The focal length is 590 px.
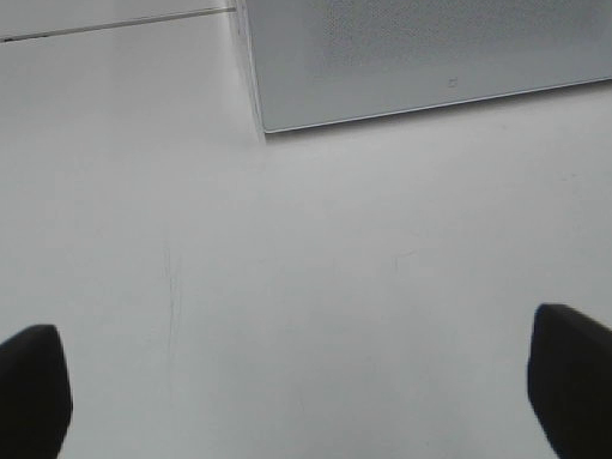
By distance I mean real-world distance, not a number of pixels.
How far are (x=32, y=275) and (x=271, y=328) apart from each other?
0.642ft

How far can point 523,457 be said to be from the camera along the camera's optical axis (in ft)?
1.134

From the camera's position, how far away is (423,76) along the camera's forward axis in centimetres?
50.0

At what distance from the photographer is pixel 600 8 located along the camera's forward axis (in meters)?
0.475

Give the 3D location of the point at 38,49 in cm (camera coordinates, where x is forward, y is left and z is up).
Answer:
(66.8, 30.3, 20.4)

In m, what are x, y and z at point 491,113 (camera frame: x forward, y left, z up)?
(0.534, -0.168, 0.105)

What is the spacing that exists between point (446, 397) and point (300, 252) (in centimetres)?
15.0

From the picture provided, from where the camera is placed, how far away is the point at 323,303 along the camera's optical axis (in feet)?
1.383

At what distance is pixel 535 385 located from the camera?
0.123 metres

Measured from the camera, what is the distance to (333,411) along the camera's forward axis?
0.370 metres

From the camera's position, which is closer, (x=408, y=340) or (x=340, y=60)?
(x=408, y=340)

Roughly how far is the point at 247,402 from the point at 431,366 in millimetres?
120

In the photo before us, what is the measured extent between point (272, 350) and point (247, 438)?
60 millimetres

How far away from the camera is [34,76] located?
25.01 inches

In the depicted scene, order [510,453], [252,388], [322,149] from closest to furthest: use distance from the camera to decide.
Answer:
1. [510,453]
2. [252,388]
3. [322,149]

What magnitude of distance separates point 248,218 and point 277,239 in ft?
0.110

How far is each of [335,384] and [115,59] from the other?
448 millimetres

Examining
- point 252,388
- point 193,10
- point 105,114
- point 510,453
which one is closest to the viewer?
point 510,453

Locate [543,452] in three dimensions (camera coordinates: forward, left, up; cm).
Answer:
(34.7, -13.6, -12.7)

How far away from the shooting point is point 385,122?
538 mm

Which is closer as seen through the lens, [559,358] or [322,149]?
[559,358]

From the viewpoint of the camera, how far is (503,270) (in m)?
0.427

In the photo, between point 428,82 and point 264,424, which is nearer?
point 264,424
